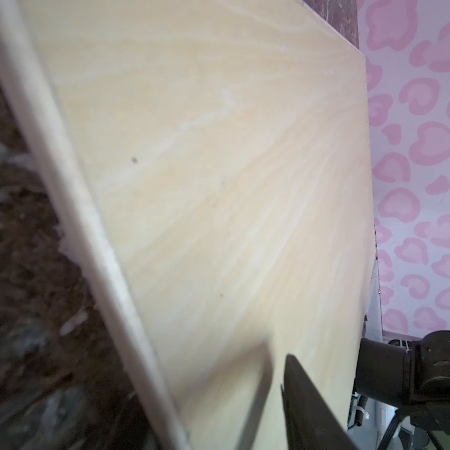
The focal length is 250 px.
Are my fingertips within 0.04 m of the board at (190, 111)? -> nope
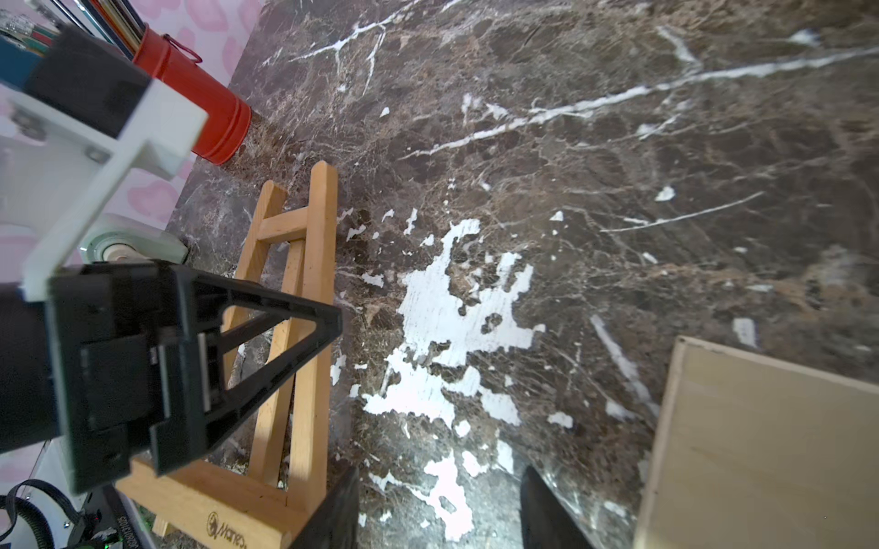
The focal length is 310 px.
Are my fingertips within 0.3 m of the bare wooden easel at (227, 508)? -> yep
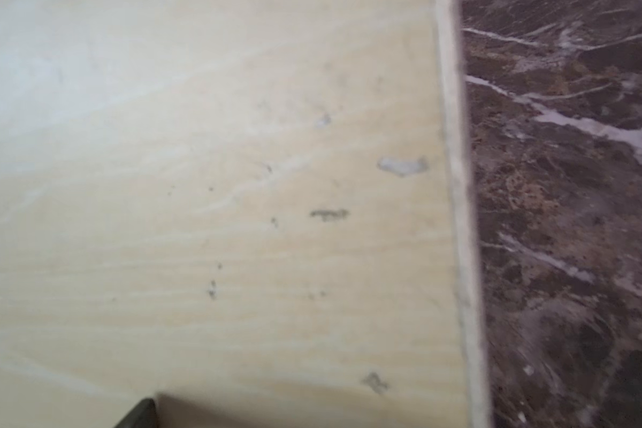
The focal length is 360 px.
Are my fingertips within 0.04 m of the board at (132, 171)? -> nope
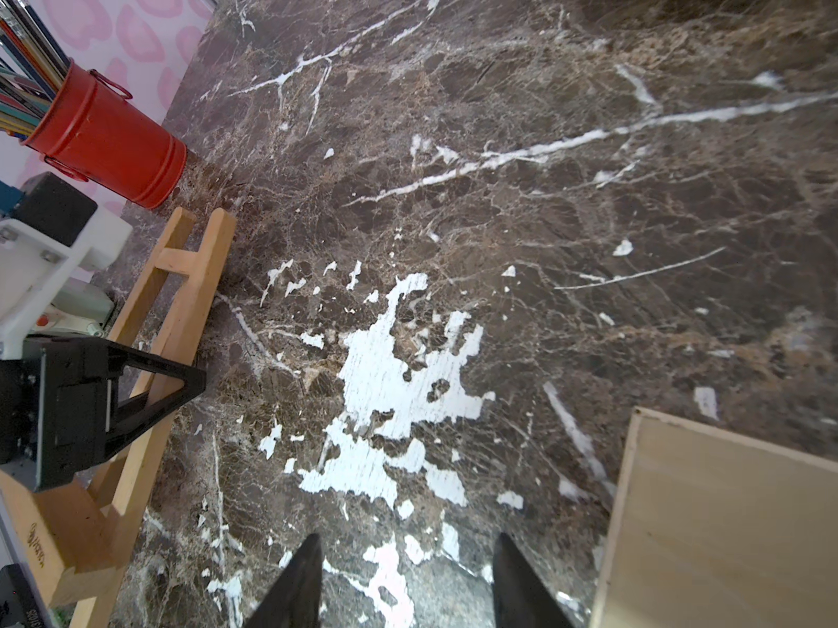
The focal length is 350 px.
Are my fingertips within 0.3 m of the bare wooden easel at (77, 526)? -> yep
